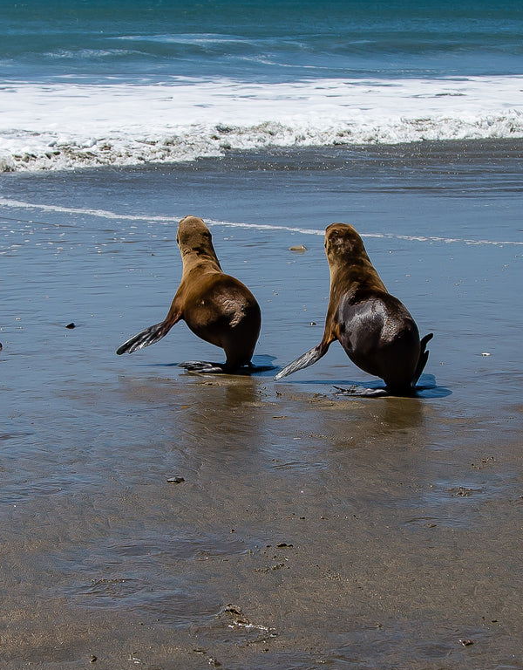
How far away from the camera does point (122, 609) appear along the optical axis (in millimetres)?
3517

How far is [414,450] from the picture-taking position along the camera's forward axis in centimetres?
522

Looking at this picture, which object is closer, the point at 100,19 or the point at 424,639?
the point at 424,639

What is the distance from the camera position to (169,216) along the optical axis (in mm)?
12803

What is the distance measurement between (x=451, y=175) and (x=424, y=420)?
10.5 meters

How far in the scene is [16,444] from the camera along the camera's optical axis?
528cm

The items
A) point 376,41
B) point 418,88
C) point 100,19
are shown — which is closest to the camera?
point 418,88

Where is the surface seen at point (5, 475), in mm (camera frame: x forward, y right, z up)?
(4821, -1027, -565)

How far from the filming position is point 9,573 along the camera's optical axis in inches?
150

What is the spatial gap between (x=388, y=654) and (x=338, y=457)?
1.94m

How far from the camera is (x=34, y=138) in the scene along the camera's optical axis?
19794 mm

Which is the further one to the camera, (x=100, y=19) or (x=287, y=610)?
(x=100, y=19)

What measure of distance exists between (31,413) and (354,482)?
1823 mm

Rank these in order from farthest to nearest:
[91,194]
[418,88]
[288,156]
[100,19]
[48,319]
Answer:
[100,19] → [418,88] → [288,156] → [91,194] → [48,319]

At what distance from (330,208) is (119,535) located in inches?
367

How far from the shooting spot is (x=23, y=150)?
60.9ft

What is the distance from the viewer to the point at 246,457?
5132 mm

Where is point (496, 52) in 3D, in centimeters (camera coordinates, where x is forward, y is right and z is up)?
(4773, 931, 1117)

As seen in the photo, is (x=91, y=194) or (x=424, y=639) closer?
(x=424, y=639)

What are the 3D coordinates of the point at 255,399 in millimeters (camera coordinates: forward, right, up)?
(6237, -29, -333)

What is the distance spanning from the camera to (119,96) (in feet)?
92.3

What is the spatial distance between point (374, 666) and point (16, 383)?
3704 mm

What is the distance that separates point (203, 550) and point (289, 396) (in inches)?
93.1
